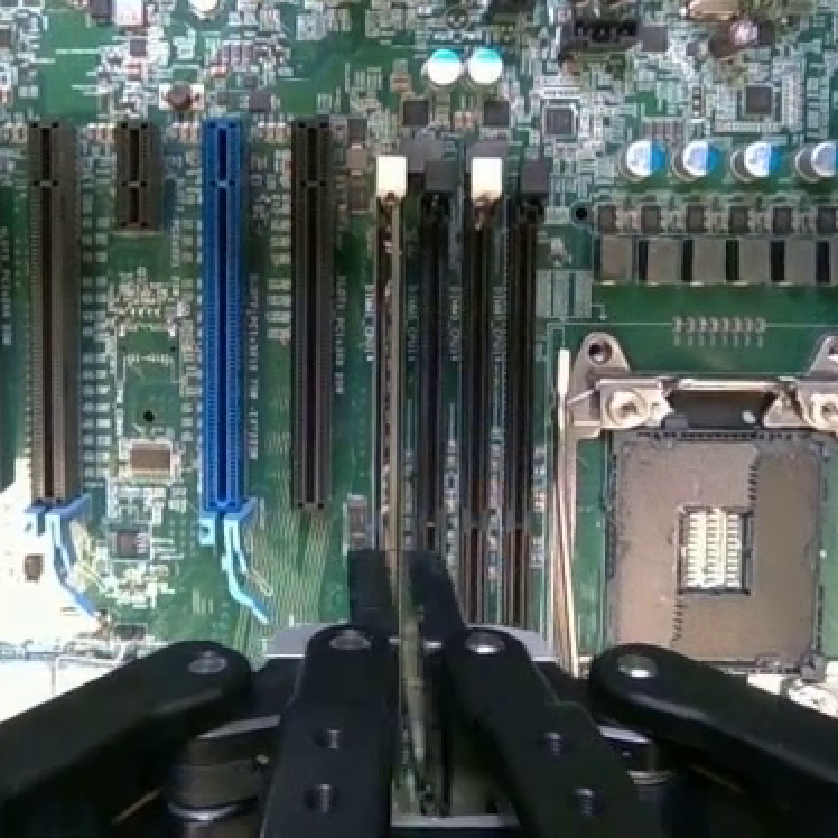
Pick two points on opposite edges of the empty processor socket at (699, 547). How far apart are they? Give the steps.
Physical size: about 4.9 cm
Endpoints: (611, 545), (820, 551)
Size in pixels = sqrt((820 - 611)^2 + (551 - 545)^2) = 209 px
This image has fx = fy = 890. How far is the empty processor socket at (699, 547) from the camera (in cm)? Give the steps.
Distance from the camera = focal length * physical size / size in pixels = 890 * 4.9 / 209 = 20.9 cm
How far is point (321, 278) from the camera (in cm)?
20.6
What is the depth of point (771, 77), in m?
0.203
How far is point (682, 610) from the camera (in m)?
0.208
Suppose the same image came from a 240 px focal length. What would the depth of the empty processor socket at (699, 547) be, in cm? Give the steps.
Distance from the camera = focal length * physical size / size in pixels = 240 * 4.9 / 209 = 5.6 cm
